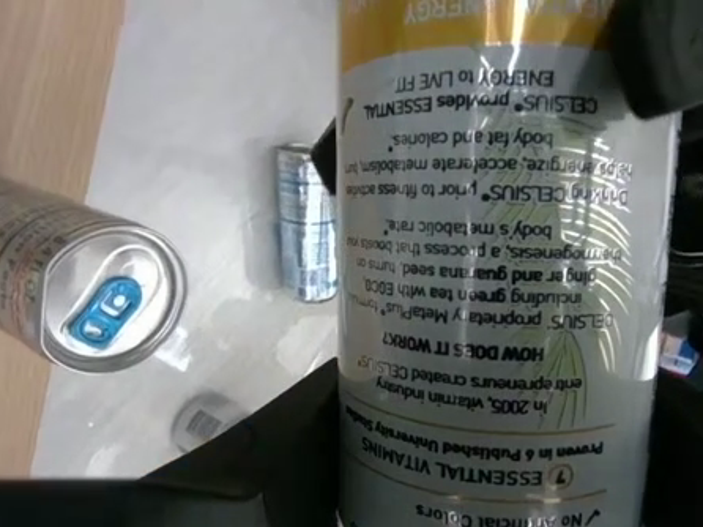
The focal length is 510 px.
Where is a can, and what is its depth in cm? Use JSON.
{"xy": [68, 275], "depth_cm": 15.4}
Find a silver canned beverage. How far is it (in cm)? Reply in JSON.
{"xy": [308, 210], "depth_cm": 42.5}
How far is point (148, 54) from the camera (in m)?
0.33
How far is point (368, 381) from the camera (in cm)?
7.7
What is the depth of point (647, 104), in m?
0.07
